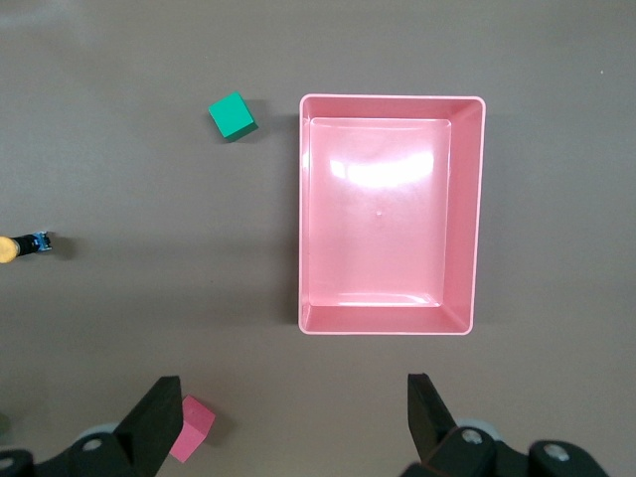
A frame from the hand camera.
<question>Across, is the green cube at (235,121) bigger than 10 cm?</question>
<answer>no</answer>
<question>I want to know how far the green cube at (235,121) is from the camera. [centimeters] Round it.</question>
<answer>approx. 54 cm</answer>
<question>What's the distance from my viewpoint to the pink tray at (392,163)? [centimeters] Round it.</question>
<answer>approx. 60 cm</answer>
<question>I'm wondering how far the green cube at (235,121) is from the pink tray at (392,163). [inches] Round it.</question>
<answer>approx. 10 in</answer>
